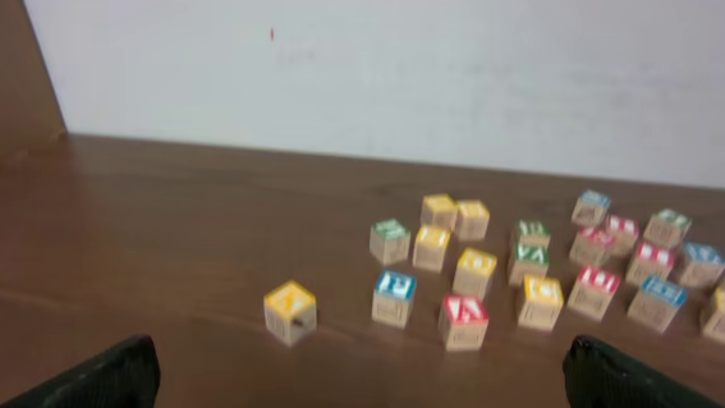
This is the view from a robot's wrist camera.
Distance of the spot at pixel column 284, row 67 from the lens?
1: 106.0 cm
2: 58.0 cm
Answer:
2: 58.0 cm
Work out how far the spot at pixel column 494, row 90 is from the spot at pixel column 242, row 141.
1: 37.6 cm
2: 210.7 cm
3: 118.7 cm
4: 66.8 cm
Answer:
1: 37.6 cm
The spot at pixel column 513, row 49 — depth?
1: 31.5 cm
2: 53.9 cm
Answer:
2: 53.9 cm
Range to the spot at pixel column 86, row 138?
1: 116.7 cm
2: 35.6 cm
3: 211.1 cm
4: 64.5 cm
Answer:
4: 64.5 cm
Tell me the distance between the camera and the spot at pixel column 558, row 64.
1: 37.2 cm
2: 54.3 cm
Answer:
2: 54.3 cm
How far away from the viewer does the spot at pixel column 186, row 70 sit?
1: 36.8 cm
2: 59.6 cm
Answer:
2: 59.6 cm
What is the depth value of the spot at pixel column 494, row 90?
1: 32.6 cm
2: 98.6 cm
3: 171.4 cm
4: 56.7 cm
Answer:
4: 56.7 cm
